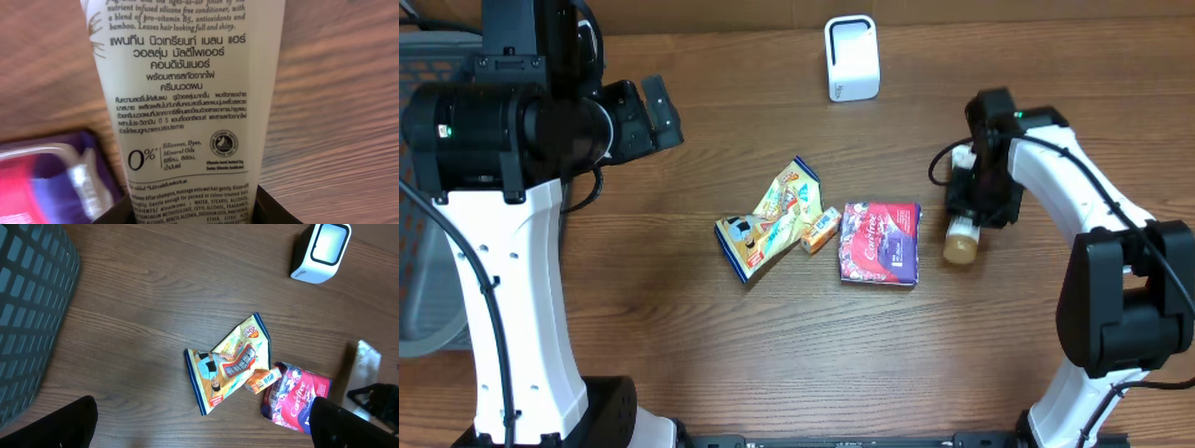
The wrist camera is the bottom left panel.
The grey basket located at x=28, y=317 — how far ahead of the fingertips along the approach axis (metres)? Format: JSON
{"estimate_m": 0.199}
From the wrist camera view, is the grey basket located at x=28, y=317 on the gripper's left side? Format: JSON
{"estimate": true}
